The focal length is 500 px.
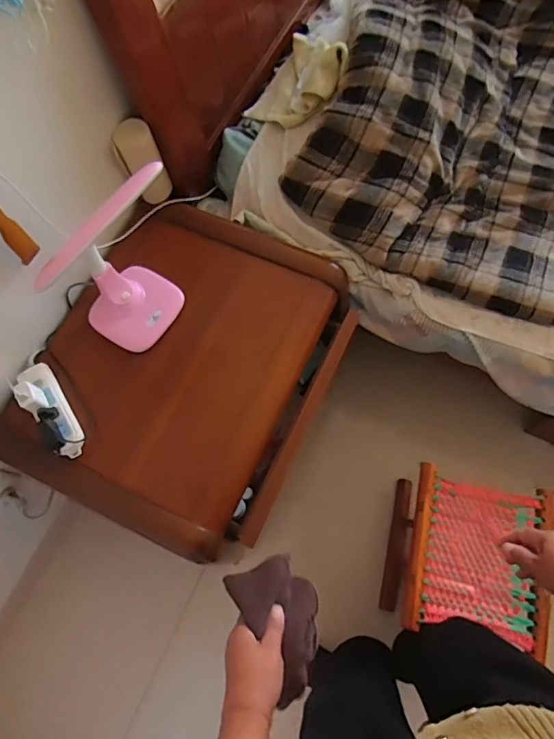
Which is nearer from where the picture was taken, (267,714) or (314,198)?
(267,714)

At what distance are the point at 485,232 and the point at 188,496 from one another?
2.442 feet

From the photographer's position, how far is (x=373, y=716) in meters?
0.809

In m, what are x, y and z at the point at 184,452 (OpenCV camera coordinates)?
(-0.155, 0.139, 0.833)

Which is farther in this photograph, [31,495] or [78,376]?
[31,495]

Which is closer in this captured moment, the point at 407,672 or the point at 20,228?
the point at 20,228

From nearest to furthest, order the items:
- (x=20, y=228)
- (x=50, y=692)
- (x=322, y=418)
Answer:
(x=20, y=228) < (x=50, y=692) < (x=322, y=418)

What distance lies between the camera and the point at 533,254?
0.969 metres

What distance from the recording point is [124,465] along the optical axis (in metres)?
0.832

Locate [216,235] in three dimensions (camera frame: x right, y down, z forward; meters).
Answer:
(-0.116, -0.255, 0.952)

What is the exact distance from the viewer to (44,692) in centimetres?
114.8

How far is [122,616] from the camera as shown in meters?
1.231

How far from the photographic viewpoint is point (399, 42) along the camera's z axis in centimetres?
94.7

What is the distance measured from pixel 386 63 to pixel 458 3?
37.7 centimetres

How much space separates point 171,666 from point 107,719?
0.178 meters

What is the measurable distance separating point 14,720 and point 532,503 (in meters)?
1.216

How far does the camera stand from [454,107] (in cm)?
97.6

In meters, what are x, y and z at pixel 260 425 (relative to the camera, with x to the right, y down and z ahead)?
(-0.028, 0.096, 0.862)

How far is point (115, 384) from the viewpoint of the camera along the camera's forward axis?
0.874 m

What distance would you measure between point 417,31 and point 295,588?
102.8 centimetres

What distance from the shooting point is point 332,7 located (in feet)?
3.948

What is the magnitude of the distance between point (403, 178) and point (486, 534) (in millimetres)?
702

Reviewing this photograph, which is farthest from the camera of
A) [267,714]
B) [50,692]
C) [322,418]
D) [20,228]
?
[322,418]
